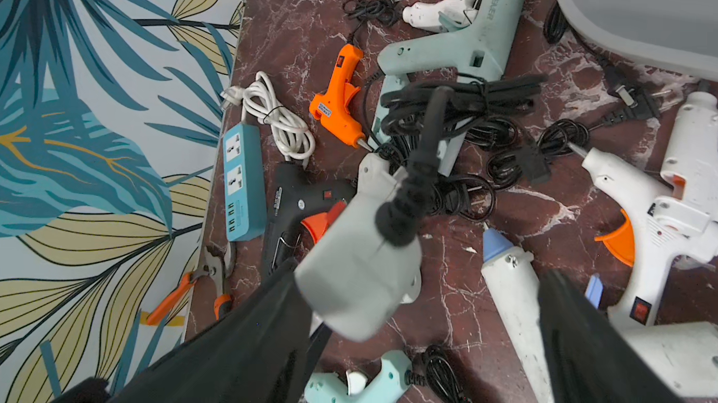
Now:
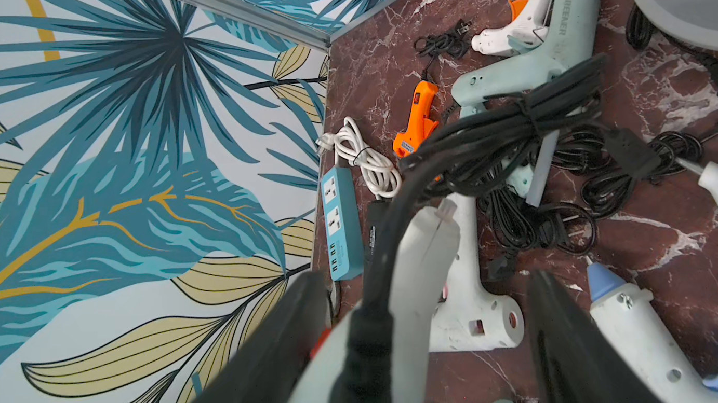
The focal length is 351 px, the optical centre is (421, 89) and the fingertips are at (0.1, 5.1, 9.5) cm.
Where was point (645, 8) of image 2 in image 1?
[564, 8]
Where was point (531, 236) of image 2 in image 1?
[438, 203]
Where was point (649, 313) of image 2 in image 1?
[529, 271]
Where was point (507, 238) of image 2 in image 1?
[413, 203]
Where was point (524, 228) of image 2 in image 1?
[433, 196]
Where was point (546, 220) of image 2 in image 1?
[453, 189]
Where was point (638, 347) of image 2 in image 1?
[516, 299]
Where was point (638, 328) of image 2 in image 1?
[519, 283]
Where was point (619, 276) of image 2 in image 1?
[509, 240]
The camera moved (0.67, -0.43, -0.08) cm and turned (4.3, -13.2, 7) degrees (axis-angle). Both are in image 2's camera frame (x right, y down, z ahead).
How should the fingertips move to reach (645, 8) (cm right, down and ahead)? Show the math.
Same point in image 1: (564, 8)
Lens distortion: small
Corrected for the turn = (564, 8) rotated by (-4.3, 13.2, -7) degrees = (655, 3)
Parallax in x = 655 - 645 = 10 px
Pixels from centre = 655 - 421 = 234 px
Depth = (focal length * move right - pixels from centre * move ahead) / parallax = (351 * 0.67 - 234 * (-0.08)) / 10 = (235.17 - (-18.72)) / 10 = 253.89 / 10 = 25.4 cm
Right of the camera ~ 16.2 cm
Down from the camera ~ -5.5 cm
From the fingertips = (right, down, depth) - fingertips = (16.2, -5.5, 25.4) - (0.1, 5.1, 9.5) = (16.1, -10.6, 15.9) cm
If I closed now, would that point be between the fingertips? no
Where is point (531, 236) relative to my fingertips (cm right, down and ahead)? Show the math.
Same point in image 1: (438, 203)
Lens distortion: small, but non-square pixels can throw off triangulation
Depth ~ 31.8 cm
Right of the camera ~ 10.0 cm
Down from the camera ~ 12.5 cm
From the fingertips = (right, down, depth) - fingertips = (10.0, 12.5, 31.8) - (0.1, 5.1, 9.5) = (9.9, 7.4, 22.3) cm
If I closed now, would that point be between the fingertips? no
